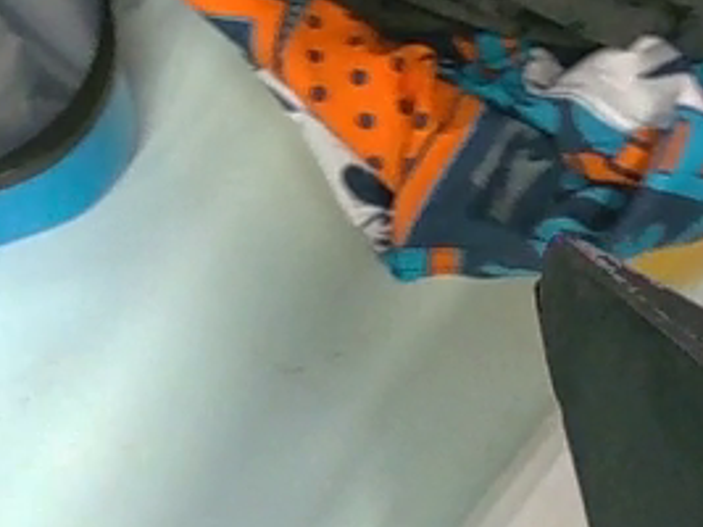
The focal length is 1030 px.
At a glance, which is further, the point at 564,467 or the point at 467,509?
the point at 467,509

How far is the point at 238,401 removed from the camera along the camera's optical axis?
483mm

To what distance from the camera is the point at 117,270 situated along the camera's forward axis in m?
0.498

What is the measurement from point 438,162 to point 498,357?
0.155 m

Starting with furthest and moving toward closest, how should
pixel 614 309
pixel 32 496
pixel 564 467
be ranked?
pixel 32 496, pixel 564 467, pixel 614 309

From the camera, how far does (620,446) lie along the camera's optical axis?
0.124m

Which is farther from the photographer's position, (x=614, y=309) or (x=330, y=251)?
(x=330, y=251)

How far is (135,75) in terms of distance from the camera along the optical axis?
524mm

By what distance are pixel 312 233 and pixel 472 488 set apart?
13.8cm

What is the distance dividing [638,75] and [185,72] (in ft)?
0.805

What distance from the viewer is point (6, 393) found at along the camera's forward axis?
0.481 metres

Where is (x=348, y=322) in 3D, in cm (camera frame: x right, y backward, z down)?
(-0.2, -49.4, 2.7)

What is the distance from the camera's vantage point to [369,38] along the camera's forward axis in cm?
38.2

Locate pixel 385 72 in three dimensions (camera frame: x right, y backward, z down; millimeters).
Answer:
(12, -373, -70)

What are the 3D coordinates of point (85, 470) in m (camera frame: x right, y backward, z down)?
(-0.122, -0.473, 0.094)

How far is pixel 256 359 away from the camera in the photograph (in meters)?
0.488

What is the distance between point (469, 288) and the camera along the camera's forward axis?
1.638ft

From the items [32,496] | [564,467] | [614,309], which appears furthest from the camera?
[32,496]

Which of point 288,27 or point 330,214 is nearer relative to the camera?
point 288,27

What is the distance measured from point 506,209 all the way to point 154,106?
22.6cm

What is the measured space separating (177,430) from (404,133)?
190mm

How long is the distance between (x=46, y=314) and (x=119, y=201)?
2.59 inches

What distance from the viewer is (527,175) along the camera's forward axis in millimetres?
370
